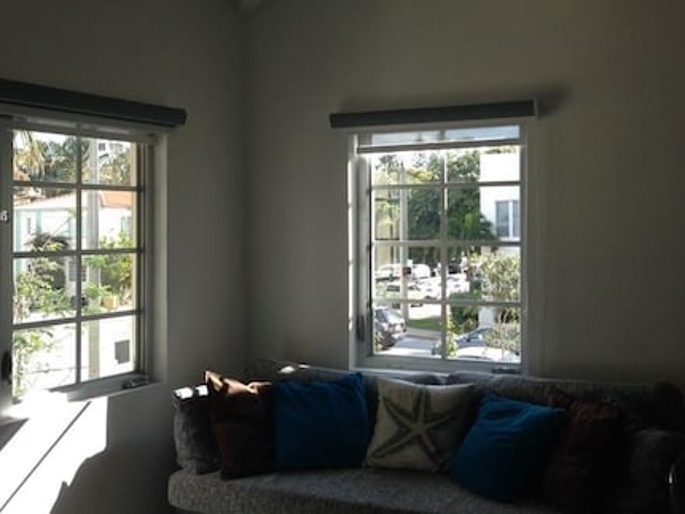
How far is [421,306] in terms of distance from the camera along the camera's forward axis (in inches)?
165

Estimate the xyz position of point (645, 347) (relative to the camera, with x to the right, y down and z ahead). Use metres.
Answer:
(1.26, 0.37, 3.64)

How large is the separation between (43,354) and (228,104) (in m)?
1.60

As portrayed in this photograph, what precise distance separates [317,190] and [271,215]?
291mm

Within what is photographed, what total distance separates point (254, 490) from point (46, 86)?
5.79 ft

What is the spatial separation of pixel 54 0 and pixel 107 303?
129 centimetres

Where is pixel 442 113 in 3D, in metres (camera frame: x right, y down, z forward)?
(0.45, -0.65, 3.91)

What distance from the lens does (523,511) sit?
3099 mm

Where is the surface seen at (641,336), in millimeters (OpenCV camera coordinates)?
(1239, 328, 3649)

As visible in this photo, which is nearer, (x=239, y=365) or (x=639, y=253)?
(x=639, y=253)

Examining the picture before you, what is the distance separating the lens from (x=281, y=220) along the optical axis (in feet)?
14.4

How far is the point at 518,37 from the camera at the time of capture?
3.84m

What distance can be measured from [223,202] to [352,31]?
3.49 ft

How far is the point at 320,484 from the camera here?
3418 millimetres

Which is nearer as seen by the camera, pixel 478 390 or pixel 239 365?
pixel 478 390

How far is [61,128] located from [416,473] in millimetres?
1992

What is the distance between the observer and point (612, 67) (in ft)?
12.1

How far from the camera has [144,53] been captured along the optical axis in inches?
148

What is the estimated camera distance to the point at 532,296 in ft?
12.6

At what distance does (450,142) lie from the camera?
4017mm
